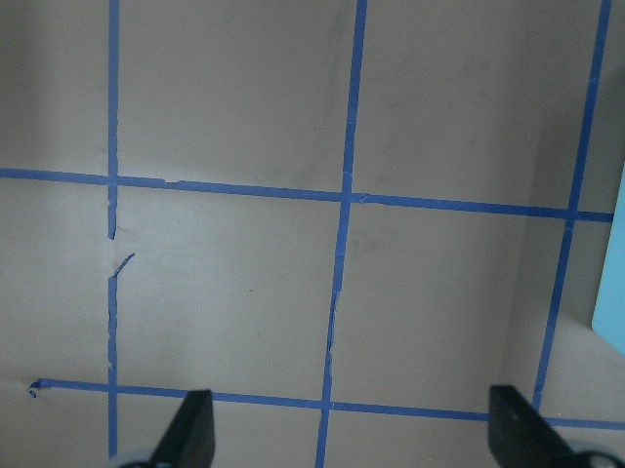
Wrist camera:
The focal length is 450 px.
Guess how far the spot at (11, 74) is from the lens.
46.1 centimeters
In this picture, how far from the camera is the spot at (546, 16)?
44.2 centimeters
Distance, the spot at (11, 74) to the spot at (546, 16)?
53.9 centimeters
